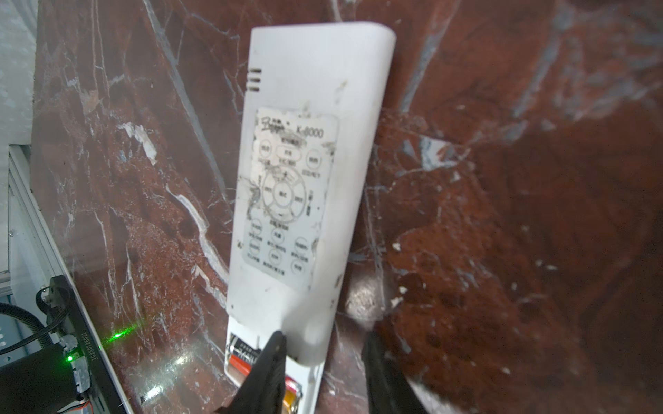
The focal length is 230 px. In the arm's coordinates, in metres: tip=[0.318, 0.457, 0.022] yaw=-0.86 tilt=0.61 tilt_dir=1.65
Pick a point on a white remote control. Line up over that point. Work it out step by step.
White remote control: pixel (318, 68)
Spot straight below the gripper: (320, 341)
Offset right in the image ≈ 0.004 m
Offset up in the image ≈ 0.094 m
Image right, in the arm's axes = (cos(yaw), sin(yaw)) = (cos(-0.86), sin(-0.86)) = (0.652, -0.758)
Image up, in the arm's axes = (-sin(yaw), cos(yaw)) = (0.758, 0.652)
Move = offset right × image right + offset up × image up = 0.004 × (0.652, -0.758) + 0.094 × (0.758, 0.652) = (0.074, 0.058) m
Goal = tip + move = (0.318, 0.457) + (0.074, 0.058) = (0.392, 0.515) m
Distance to move = √(0.074² + 0.058²) = 0.094 m
Lined up before the move (within 0.02 m)? 0.094 ≥ 0.02, so no
